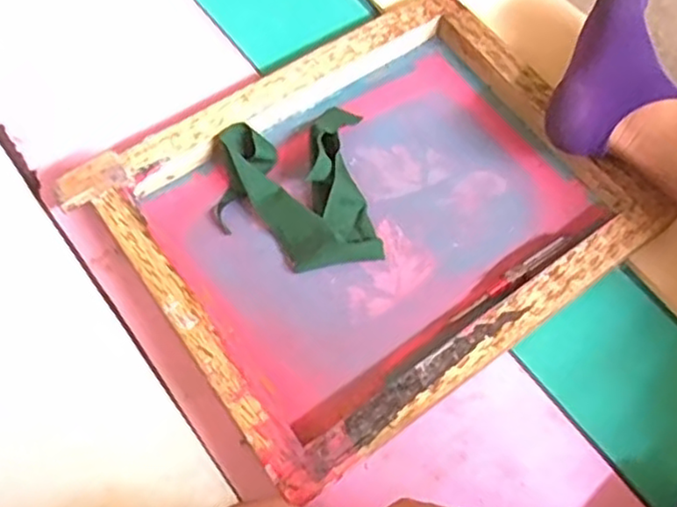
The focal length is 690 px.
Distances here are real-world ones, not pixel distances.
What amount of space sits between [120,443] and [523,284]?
1.263 feet

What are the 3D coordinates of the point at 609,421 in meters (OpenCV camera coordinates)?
(0.243, 0.151, 0.617)

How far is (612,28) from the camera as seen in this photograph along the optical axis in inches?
26.55

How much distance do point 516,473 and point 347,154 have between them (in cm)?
34.8

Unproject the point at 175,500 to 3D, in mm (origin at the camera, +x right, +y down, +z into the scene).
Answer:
(-135, 205, 575)

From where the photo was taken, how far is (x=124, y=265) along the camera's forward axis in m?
0.65

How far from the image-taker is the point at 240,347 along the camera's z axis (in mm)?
631

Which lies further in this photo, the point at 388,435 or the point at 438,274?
the point at 438,274

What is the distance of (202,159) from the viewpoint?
0.70 meters

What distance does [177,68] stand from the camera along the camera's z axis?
0.77m

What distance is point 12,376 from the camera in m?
0.62

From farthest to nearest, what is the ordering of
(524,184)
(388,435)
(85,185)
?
(524,184) → (85,185) → (388,435)

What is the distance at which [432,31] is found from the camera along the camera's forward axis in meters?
0.77

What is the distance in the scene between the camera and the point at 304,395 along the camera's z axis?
0.61 meters

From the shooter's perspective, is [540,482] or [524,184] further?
[524,184]

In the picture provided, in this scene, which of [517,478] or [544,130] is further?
[544,130]

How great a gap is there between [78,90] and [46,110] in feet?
0.14

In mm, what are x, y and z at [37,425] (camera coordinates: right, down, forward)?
(-259, 148, 598)

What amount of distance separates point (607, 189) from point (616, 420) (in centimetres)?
23.0

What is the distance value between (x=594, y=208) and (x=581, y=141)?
0.07 meters

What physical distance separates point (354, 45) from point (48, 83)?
1.097 feet

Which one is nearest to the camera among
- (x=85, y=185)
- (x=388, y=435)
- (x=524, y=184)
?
(x=388, y=435)

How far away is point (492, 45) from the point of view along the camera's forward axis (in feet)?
2.46
